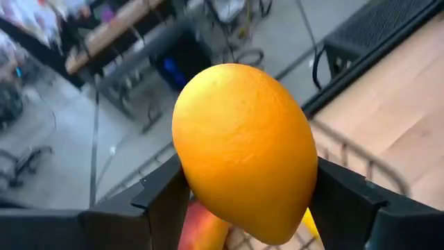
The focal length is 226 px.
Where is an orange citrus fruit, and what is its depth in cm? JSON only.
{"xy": [244, 150], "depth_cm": 7.4}
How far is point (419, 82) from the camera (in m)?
0.317
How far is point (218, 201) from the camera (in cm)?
7.9
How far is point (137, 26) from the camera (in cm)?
233.4
